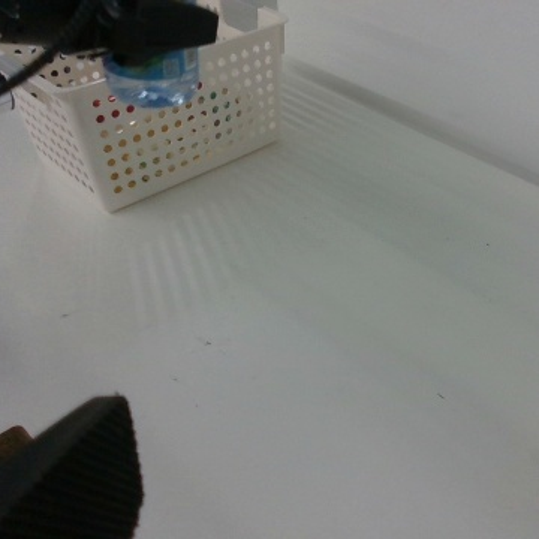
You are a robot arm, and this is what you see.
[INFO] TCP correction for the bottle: left by 14.2 cm / up by 3.9 cm
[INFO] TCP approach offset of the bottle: 36.6 cm
